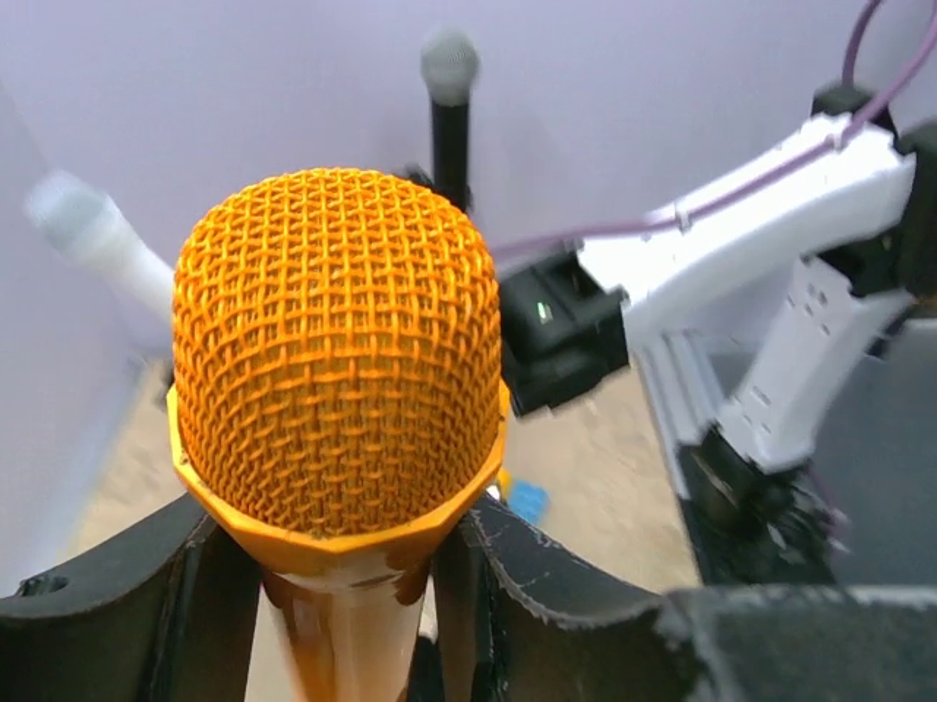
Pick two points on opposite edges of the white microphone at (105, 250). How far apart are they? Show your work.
Physical span ≈ 3.9 cm
Endpoints: (92, 271), (125, 219)
Span in pixels = √((125 - 92)² + (271 - 219)²) = 62 px
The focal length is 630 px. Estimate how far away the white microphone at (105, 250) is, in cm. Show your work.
Distance = focal length × physical span / span in pixels = 630 × 3.9 / 62 = 39.6 cm
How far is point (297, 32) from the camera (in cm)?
64.5
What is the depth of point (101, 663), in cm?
5.6
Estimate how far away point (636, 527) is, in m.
0.688
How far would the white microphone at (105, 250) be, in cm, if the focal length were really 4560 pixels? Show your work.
Distance = focal length × physical span / span in pixels = 4560 × 3.9 / 62 = 286.8 cm
